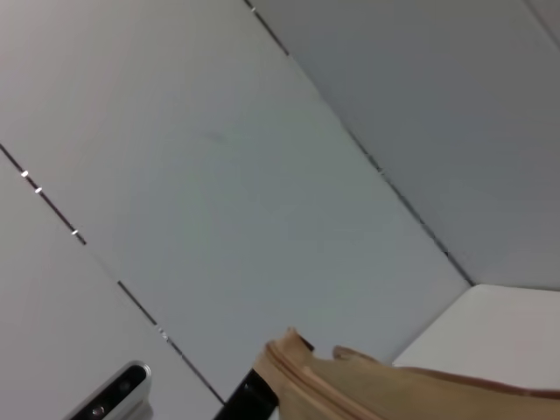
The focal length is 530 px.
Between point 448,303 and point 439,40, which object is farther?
point 448,303

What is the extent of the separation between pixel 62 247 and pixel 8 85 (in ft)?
0.758

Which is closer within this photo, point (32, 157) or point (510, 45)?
point (510, 45)

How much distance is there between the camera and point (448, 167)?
0.684 metres

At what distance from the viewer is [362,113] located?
0.761m

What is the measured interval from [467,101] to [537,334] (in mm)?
279

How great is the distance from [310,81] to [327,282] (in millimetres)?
307

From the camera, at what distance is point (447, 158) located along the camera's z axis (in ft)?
2.214

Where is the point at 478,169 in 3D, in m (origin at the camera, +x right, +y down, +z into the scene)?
(0.230, -0.051, 0.639)

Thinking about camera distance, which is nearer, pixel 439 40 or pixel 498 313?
pixel 439 40

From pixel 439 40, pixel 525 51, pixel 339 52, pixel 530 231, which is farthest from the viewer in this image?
pixel 339 52

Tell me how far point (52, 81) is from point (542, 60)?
610 millimetres

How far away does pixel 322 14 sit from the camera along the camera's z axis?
0.687 metres

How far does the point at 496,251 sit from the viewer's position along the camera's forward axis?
0.721m

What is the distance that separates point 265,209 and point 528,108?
391 millimetres

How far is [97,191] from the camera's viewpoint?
738 mm

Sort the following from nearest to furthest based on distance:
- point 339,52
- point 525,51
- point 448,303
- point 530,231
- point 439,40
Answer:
point 525,51 → point 439,40 → point 530,231 → point 339,52 → point 448,303

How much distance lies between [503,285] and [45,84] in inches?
27.59

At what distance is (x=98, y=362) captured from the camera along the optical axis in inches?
28.49

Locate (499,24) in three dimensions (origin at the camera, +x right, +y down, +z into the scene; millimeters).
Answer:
(191, -168, 479)

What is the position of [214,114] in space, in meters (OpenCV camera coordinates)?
(-0.105, -0.144, 0.782)

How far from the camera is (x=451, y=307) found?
32.23 inches

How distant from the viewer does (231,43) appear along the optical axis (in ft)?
2.608
